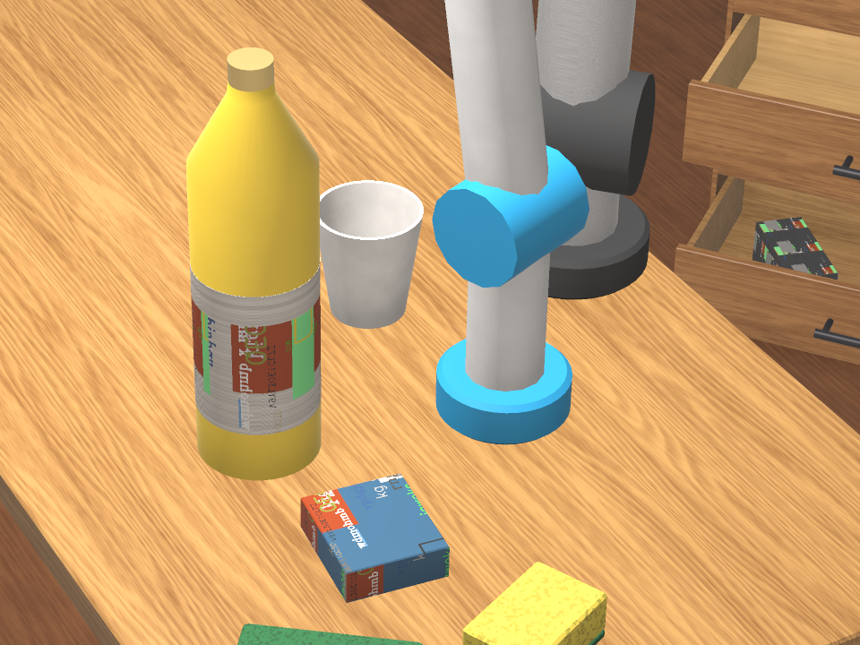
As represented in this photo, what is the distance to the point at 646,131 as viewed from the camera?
204.5cm

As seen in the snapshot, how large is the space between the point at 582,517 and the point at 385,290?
262mm

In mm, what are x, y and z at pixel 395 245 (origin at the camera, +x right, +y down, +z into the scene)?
(-25, -56, 1975)

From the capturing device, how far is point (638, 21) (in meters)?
3.79

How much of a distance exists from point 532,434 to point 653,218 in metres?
1.49

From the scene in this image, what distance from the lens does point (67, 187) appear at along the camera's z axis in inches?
85.83

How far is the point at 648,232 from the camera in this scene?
2.08 m

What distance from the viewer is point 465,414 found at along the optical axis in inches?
74.85

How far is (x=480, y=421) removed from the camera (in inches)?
74.70

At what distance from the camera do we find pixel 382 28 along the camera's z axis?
2.41 m

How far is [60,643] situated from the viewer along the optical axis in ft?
8.85

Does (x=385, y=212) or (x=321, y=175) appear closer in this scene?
(x=385, y=212)

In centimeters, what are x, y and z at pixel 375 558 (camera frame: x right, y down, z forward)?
(-3.6, 15.5, 176.4)

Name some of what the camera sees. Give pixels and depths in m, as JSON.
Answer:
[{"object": "box", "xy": [374, 537], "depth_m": 1.781}, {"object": "bottle", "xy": [255, 279], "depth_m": 1.775}]

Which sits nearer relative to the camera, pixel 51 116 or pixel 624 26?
pixel 624 26

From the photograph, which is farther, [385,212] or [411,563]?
[385,212]

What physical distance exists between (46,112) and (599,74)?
538 millimetres

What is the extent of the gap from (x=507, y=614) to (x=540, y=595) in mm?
29
